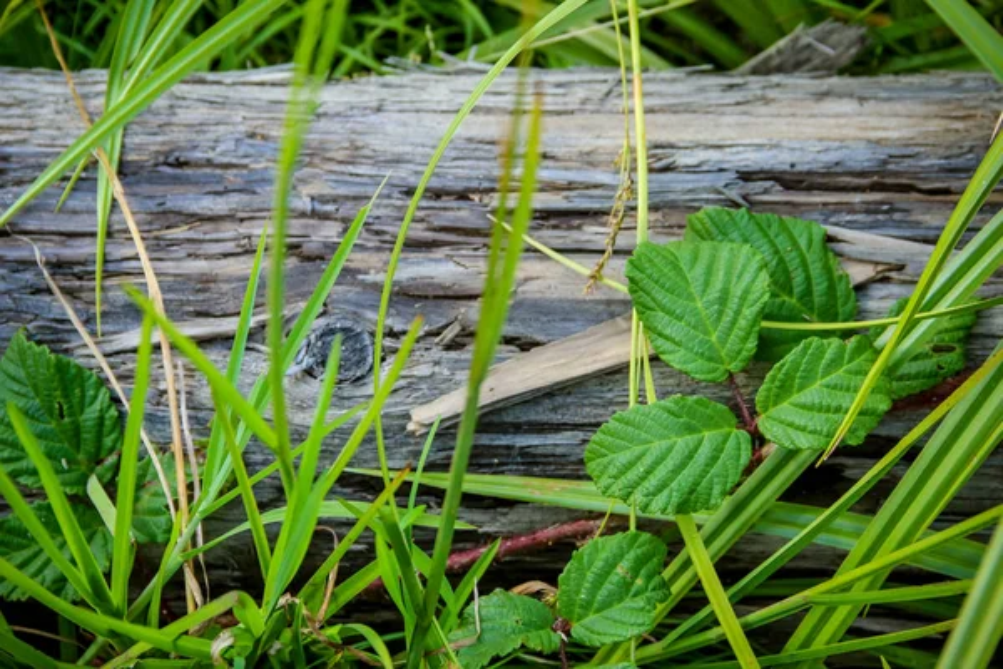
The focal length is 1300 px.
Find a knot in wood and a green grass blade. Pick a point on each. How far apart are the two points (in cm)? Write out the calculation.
Knot in wood: pixel (323, 347), depth ≈ 52.1 cm
Green grass blade: pixel (766, 524), depth ≈ 50.4 cm
Offset across the image ≈ 18.6 cm
Depth offset = 52.1 - 50.4 = 1.7 cm
Total distance = √(offset across the image² + depth offset²) = √(18.6² + 1.7²) = 18.7 cm
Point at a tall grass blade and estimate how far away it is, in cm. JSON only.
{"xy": [478, 375], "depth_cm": 34.5}
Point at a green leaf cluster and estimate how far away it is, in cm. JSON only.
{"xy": [722, 342], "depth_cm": 50.0}
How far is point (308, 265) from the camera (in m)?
0.545
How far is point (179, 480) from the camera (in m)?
0.513
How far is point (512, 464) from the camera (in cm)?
52.9
